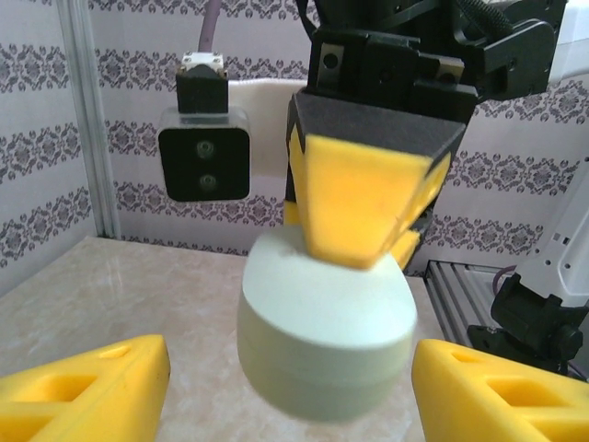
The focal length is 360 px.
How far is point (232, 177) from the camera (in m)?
0.172
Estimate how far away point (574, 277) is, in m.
0.382
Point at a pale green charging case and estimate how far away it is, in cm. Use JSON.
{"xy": [322, 341], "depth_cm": 6.9}
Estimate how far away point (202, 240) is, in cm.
82.9
